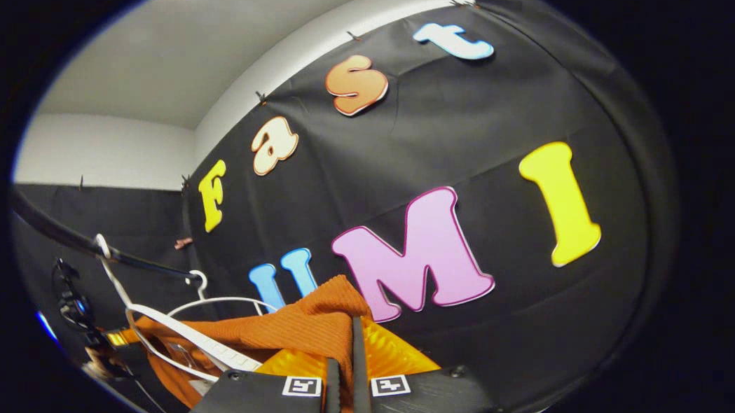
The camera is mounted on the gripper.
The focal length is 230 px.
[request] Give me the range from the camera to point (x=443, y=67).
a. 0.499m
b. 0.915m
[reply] a
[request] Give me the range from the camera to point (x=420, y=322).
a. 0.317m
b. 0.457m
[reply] b
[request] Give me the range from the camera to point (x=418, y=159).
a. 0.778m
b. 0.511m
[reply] b
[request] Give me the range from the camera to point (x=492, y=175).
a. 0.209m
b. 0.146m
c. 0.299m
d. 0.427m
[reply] d
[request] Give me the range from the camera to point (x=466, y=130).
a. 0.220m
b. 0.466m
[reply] b
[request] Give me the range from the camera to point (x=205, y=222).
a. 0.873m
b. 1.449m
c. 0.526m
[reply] a
